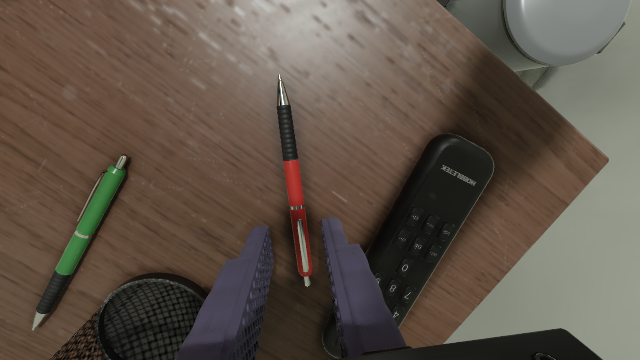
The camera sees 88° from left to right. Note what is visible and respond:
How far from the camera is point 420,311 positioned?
247 mm

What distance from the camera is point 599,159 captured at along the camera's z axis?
0.229 m

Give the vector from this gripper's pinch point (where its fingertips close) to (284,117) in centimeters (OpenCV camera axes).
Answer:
(-0.7, -7.5, -0.4)

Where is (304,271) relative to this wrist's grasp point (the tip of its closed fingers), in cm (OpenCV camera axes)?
(0.4, 2.4, 1.7)

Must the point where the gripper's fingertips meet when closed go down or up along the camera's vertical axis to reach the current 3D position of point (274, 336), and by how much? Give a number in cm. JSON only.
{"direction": "down", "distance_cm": 7.8}

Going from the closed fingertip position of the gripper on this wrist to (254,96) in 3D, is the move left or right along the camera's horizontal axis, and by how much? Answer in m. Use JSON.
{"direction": "left", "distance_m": 0.027}

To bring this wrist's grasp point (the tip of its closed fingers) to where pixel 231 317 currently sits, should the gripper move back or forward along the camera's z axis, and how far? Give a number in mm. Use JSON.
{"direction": "back", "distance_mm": 94}

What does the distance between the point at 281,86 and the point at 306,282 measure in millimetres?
131

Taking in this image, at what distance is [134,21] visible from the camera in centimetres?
19.2

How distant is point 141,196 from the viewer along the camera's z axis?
215 millimetres

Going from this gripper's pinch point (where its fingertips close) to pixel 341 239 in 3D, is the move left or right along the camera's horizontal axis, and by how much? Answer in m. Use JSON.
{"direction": "right", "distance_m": 0.025}

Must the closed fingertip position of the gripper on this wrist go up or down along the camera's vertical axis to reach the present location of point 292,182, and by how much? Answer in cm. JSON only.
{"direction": "up", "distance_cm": 3.6}

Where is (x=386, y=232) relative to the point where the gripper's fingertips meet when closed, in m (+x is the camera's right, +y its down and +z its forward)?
(0.057, -0.003, 0.011)

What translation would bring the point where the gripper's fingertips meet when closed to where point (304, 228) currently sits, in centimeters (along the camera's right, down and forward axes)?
(0.4, -0.5, 1.3)

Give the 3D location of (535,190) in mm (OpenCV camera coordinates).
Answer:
(151, 7, 231)

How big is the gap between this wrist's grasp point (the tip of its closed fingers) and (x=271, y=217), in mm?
29

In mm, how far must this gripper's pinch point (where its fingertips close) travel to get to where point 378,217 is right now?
61

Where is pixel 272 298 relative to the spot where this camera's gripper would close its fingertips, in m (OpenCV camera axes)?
(-0.020, 0.048, 0.033)
